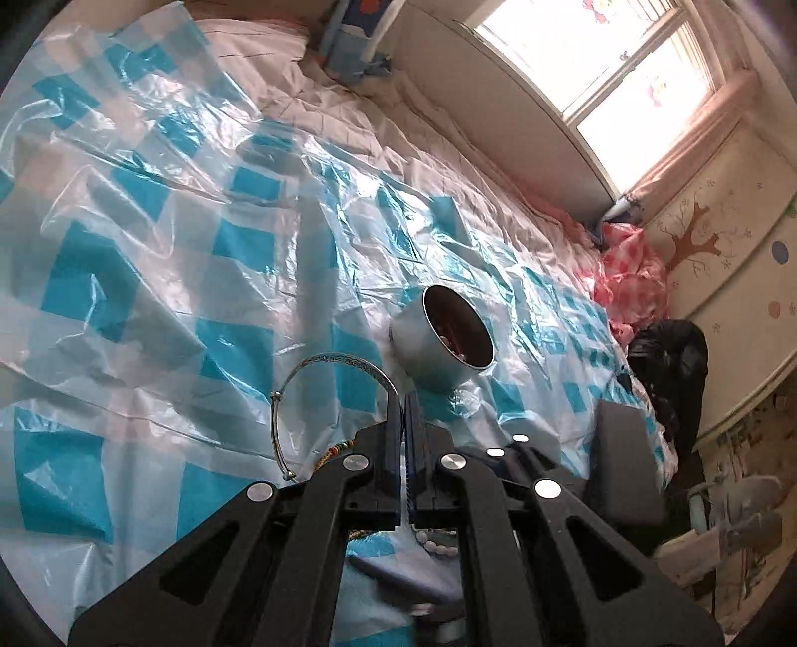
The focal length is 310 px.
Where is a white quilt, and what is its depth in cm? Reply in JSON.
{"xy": [318, 99], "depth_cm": 52.6}
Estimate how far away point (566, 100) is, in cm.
99.7
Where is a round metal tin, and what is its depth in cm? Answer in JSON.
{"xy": [438, 344], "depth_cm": 25.2}
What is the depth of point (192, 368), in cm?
14.8
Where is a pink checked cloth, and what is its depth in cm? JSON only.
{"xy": [627, 279], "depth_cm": 104.0}
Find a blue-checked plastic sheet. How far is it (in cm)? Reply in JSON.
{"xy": [149, 308], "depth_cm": 12.9}
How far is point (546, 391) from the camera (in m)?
0.37
